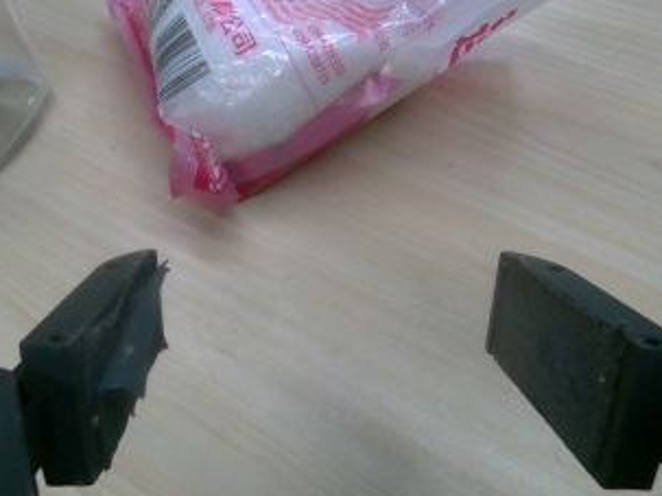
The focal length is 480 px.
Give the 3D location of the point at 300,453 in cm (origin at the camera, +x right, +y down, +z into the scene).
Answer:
(-0.9, 5.8, 13.3)

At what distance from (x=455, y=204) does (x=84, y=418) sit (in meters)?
0.155

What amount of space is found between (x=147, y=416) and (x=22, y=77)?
168 millimetres

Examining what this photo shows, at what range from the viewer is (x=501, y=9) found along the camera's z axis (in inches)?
6.39

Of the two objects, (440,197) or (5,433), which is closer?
(5,433)

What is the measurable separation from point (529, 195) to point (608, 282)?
0.042 metres

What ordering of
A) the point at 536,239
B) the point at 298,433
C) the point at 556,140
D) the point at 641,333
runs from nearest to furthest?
the point at 641,333, the point at 298,433, the point at 536,239, the point at 556,140

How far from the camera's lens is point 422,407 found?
0.143m

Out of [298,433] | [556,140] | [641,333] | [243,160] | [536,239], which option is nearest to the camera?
[641,333]

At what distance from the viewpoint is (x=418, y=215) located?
18.2cm

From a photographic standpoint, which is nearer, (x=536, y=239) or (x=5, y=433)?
(x=5, y=433)

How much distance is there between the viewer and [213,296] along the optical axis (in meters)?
0.157

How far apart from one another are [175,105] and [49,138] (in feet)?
0.269

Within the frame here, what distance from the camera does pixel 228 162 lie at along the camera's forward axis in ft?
0.521

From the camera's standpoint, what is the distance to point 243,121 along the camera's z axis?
15.1 cm

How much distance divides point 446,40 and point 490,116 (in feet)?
0.226

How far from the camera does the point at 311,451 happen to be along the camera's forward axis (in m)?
0.134

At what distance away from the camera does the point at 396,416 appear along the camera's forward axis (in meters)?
0.141

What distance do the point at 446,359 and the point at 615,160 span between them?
0.392 feet

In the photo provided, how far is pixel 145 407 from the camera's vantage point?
136 mm

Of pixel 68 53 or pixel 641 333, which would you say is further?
pixel 68 53

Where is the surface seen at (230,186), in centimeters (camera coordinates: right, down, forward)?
(-3.4, -2.1, 15.7)

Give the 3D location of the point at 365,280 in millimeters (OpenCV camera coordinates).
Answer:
(11, 11, 165)
